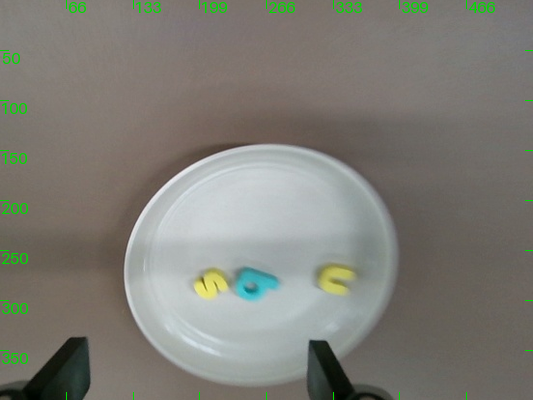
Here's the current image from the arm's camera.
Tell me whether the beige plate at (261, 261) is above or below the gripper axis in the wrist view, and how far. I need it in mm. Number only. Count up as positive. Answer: 6
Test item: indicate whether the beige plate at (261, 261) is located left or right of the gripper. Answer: right
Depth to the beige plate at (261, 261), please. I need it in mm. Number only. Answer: 293
